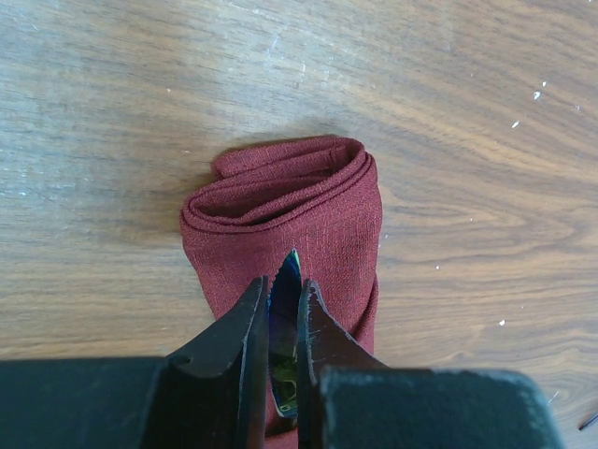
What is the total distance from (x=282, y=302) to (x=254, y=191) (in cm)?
5.8

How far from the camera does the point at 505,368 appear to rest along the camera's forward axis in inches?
12.99

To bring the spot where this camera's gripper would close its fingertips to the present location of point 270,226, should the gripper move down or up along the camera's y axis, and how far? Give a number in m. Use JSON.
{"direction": "up", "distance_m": 0.025}

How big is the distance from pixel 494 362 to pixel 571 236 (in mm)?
125

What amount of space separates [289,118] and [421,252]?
0.123 meters

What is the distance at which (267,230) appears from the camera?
0.546 ft

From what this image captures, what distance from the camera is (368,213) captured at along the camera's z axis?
0.605 feet

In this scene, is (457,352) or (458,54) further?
(457,352)

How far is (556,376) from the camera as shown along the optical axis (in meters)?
0.374

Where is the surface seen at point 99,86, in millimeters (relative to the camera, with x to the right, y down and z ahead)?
(-77, -53, 136)

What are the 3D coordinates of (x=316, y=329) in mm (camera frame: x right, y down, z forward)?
(3, 26, 93)

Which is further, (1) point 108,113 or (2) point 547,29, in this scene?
(2) point 547,29

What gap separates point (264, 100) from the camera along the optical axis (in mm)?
158

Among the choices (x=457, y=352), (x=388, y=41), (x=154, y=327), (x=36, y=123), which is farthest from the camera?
(x=457, y=352)

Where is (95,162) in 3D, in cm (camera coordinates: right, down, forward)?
(-8.5, -2.6, 14.6)

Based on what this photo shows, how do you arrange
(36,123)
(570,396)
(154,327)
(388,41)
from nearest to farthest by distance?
(36,123)
(388,41)
(154,327)
(570,396)

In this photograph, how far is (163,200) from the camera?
162 millimetres

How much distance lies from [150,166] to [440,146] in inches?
5.87

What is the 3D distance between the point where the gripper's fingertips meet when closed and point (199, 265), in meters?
0.049

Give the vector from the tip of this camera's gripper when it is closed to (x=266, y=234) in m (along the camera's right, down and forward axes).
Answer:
(-0.009, -0.021, 0.019)

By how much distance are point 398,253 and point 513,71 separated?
0.118m

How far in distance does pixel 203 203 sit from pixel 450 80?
0.454 ft

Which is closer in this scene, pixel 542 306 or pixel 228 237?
pixel 228 237

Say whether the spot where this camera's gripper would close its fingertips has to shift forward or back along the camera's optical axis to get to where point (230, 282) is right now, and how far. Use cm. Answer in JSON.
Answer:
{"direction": "forward", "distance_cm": 3.0}

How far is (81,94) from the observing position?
135mm

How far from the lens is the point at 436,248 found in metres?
0.233

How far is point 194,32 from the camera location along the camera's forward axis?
139 millimetres
